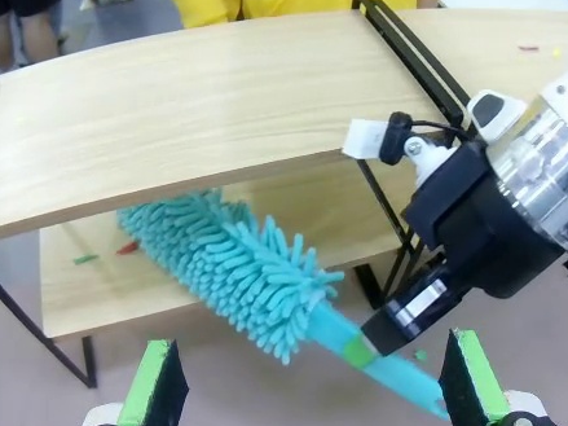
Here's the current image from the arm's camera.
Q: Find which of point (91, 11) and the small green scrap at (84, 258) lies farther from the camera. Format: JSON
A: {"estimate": "point (91, 11)"}
